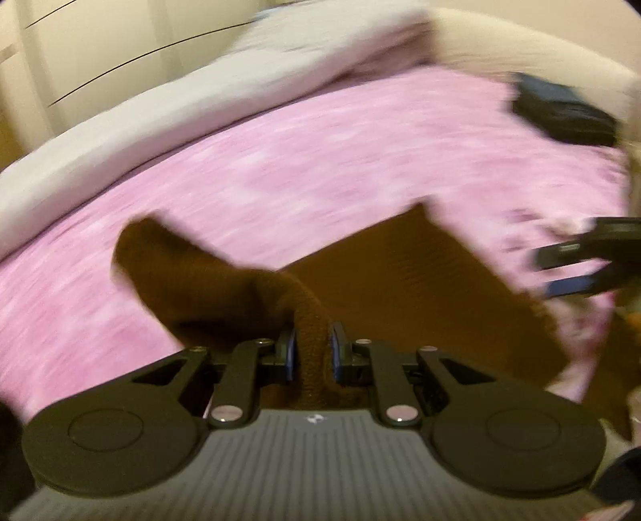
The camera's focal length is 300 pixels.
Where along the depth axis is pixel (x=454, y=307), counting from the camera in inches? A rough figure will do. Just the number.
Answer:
10
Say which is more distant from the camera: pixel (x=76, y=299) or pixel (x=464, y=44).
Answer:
pixel (x=464, y=44)
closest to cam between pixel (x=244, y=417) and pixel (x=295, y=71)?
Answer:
pixel (x=244, y=417)
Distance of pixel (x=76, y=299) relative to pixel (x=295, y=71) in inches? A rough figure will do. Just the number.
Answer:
28
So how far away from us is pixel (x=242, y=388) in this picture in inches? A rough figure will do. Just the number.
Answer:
3
